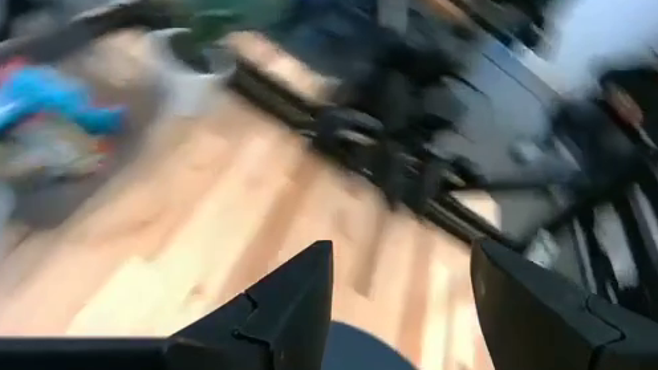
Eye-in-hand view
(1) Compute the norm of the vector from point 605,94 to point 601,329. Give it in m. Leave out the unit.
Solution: 3.385
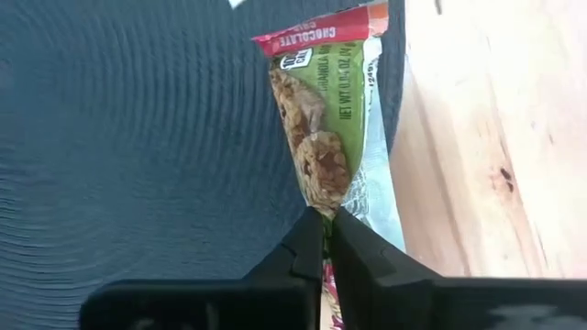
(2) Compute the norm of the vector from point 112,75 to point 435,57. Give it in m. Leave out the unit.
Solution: 0.142
